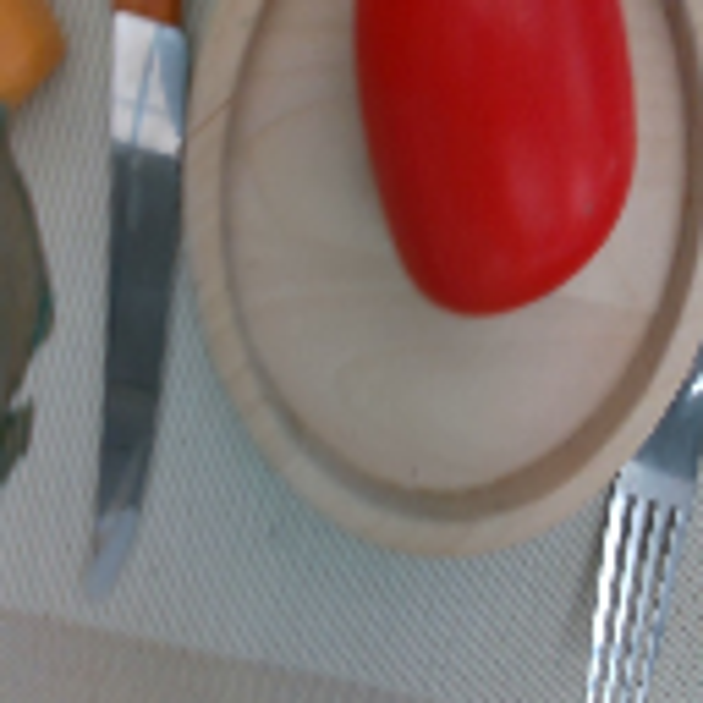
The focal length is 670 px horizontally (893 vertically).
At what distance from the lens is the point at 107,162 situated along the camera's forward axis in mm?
164

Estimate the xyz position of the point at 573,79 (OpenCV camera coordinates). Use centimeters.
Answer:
(3.9, -3.6, 11.7)

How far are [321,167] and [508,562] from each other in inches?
4.03

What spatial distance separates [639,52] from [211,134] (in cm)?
9.8

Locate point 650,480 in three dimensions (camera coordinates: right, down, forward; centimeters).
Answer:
(8.3, 2.5, 18.8)

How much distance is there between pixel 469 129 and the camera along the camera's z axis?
0.118 metres

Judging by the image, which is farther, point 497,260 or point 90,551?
point 90,551

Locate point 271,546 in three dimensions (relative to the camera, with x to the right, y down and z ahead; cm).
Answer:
(-2.3, 4.1, 19.4)

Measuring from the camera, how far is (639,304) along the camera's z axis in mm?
169

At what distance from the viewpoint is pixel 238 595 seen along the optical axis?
0.649ft

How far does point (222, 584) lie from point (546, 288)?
11.8 cm

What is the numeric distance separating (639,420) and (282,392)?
90 millimetres

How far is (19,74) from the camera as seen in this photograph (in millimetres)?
140

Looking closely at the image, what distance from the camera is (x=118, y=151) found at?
6.35 inches

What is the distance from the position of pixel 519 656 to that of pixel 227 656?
0.291 ft

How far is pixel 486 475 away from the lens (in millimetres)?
178

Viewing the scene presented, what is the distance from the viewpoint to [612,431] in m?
0.171

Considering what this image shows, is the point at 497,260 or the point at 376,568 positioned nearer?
the point at 497,260

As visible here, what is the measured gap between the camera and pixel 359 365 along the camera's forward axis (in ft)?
0.562
